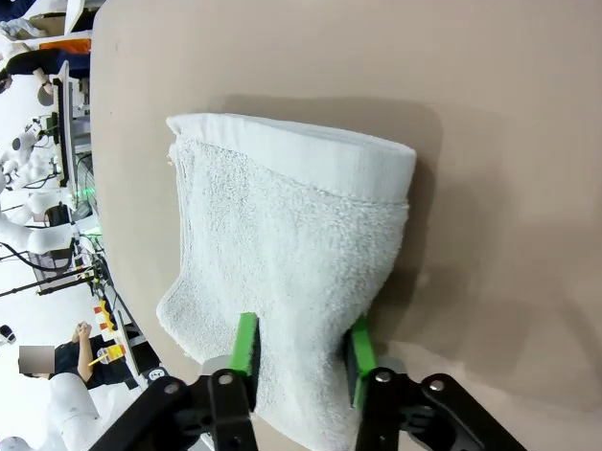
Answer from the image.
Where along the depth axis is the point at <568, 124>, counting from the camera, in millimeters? 79 mm
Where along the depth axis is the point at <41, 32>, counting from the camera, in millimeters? 2375 mm
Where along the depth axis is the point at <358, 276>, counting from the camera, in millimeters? 127 mm
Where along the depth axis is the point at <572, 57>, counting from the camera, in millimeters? 72 mm
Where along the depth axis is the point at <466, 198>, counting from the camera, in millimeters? 111 mm
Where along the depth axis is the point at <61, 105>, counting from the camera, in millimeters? 1185 mm
